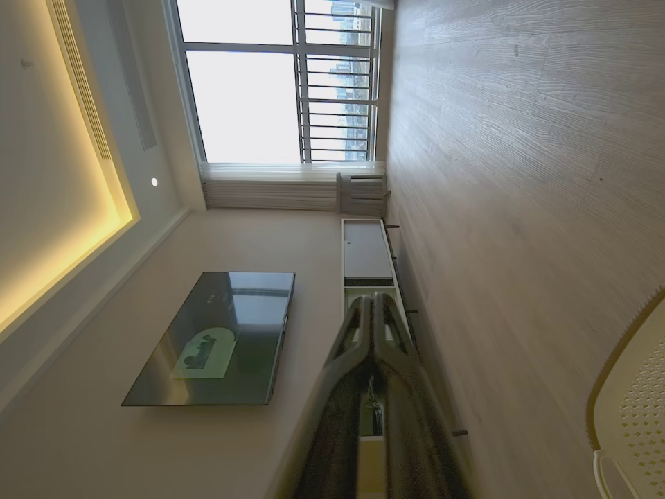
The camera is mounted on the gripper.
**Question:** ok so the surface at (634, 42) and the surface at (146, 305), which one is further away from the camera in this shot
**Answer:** The surface at (146, 305).

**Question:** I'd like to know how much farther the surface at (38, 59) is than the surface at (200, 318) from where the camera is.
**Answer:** 0.42m.

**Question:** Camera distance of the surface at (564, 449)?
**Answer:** 0.73m.

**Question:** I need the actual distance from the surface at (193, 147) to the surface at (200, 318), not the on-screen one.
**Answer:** 2.31m.

